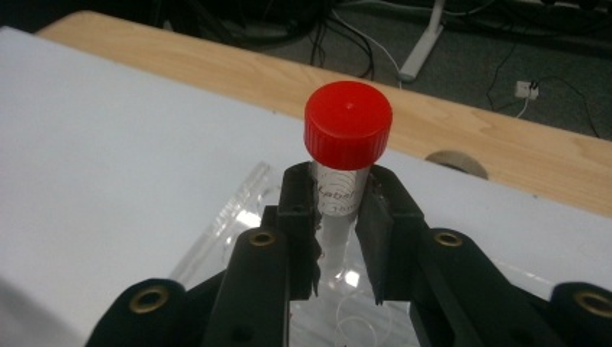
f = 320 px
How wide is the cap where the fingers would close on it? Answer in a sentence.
The cap measures 0.016m across.
